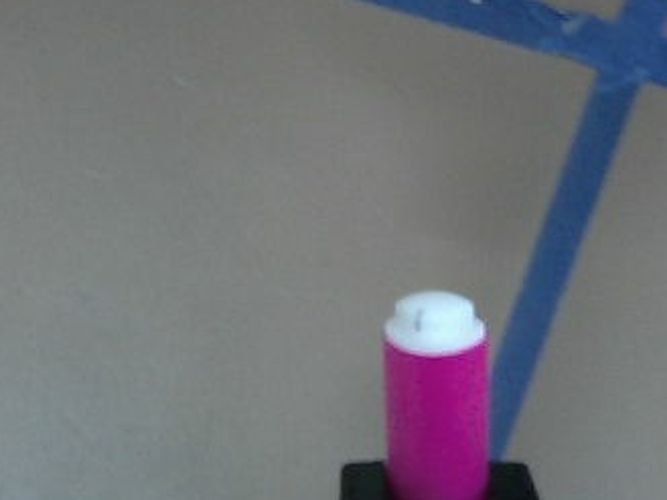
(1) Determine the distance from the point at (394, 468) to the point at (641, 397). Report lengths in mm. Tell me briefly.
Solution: 92 mm or so.
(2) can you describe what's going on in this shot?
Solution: a bright pink cylinder with a white top sticks up from the bottom of the view, with black parts on either side of it that look like a gripper. behind it is a plain greyish-tan surface. strips of blue tape run across the top and down the right side, crossing near the top right corner.
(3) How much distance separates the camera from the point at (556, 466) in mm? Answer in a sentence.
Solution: The camera is 218 mm from the point at (556, 466).
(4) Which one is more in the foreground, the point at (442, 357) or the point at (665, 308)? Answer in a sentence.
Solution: The point at (442, 357) is nearer the lens.
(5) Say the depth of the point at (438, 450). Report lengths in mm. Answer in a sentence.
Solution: That's 138 mm.
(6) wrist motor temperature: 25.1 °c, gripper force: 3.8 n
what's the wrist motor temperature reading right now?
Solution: the wrist motor is at 25.1 °c.
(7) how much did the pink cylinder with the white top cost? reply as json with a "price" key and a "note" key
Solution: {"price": null, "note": "can't tell the price from a photo"}
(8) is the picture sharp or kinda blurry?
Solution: a bit soft and grainy
